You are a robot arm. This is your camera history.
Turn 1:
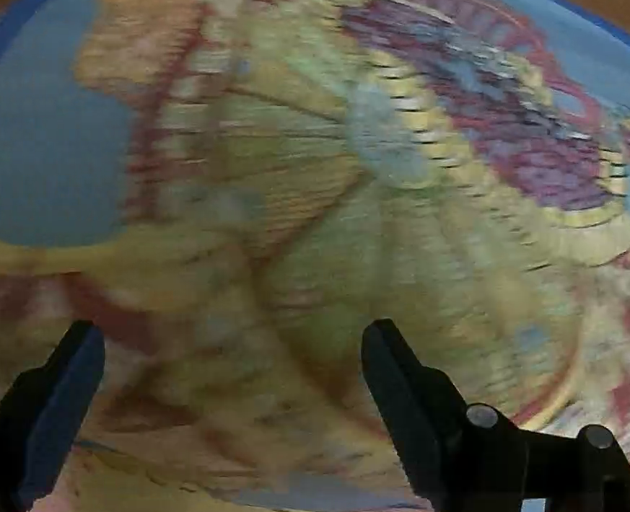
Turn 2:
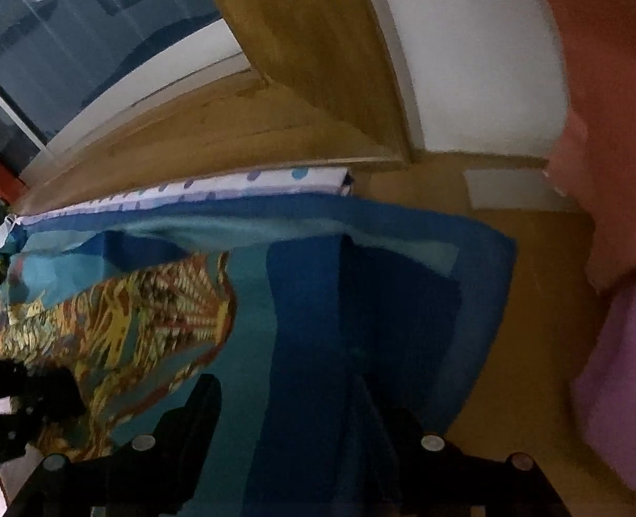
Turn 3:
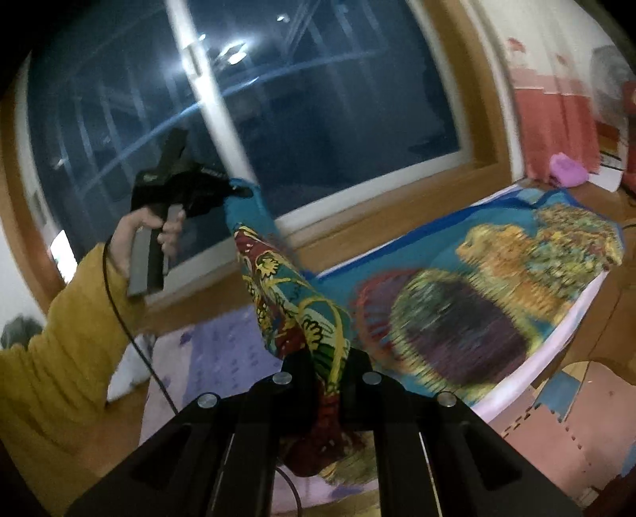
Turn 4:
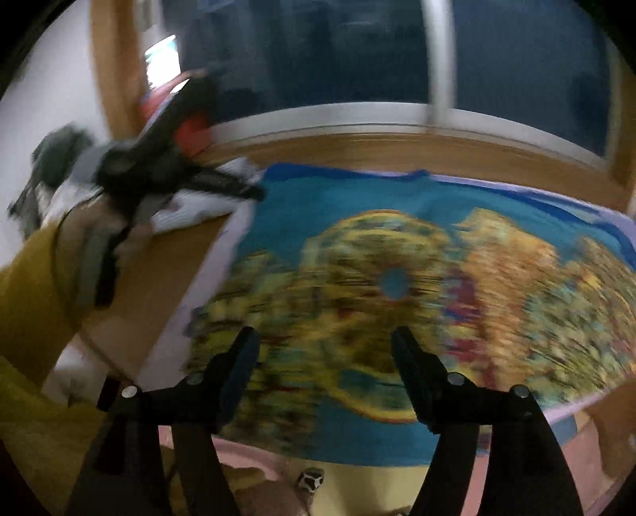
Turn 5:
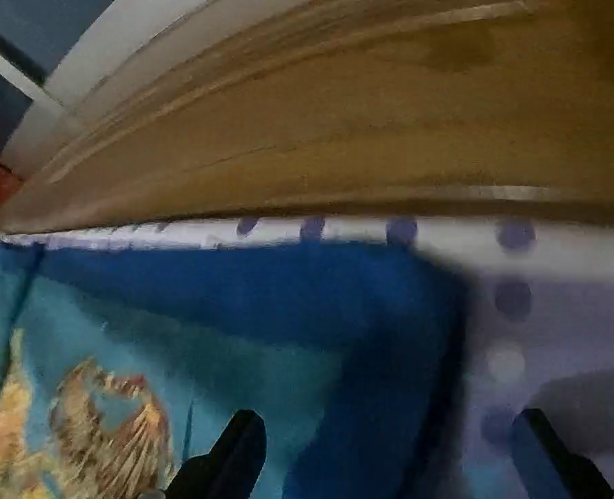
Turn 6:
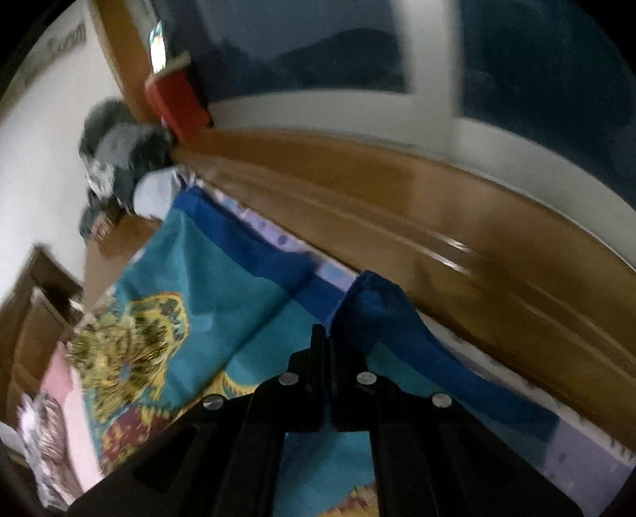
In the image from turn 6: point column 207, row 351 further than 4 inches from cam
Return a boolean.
true
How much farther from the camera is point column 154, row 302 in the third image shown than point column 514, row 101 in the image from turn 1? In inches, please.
13.3
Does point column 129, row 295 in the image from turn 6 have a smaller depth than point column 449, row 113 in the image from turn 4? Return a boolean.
true
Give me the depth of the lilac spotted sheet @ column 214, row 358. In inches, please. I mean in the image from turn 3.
16.7
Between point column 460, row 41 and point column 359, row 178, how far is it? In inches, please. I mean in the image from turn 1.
6.4
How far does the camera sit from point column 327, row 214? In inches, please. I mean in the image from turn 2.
8.6
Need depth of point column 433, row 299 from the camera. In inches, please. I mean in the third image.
14.3
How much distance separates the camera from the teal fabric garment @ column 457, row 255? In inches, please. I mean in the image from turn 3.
16.7
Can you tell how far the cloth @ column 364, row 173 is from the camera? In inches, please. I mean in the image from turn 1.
7.5
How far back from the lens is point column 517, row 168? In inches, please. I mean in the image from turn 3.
24.4
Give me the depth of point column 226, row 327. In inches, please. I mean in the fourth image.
9.6
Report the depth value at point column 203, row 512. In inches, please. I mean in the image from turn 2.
4.8
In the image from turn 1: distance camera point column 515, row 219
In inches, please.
7.4
